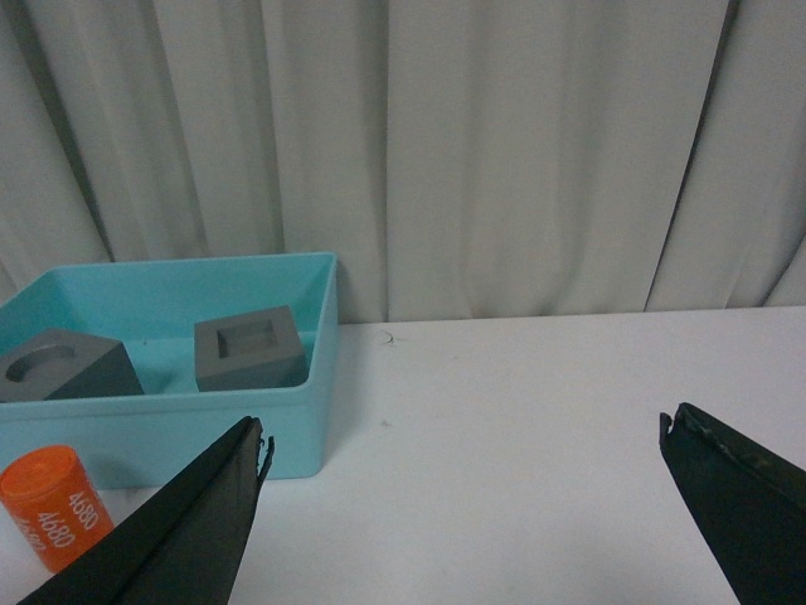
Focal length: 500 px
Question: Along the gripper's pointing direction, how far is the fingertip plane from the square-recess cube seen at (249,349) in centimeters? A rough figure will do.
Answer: 29 cm

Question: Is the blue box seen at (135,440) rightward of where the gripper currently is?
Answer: no

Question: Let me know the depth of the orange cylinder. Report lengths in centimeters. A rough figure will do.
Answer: 31 cm

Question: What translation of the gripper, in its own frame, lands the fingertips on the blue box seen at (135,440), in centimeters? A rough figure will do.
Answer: left: 21 cm, down: 20 cm, forward: 20 cm

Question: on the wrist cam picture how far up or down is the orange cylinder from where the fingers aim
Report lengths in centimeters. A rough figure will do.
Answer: down: 19 cm

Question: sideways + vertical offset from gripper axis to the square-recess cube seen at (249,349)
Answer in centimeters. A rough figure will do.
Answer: left: 15 cm, down: 19 cm

